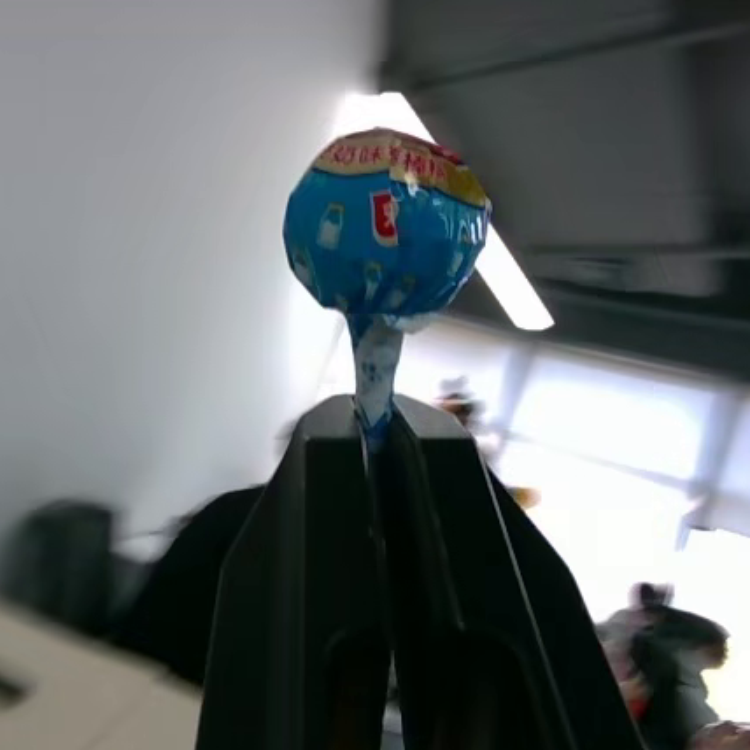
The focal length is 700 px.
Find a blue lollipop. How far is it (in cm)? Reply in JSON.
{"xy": [384, 228], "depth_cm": 8.9}
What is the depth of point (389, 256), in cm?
8.9
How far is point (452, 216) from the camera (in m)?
0.091
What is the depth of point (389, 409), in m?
0.088
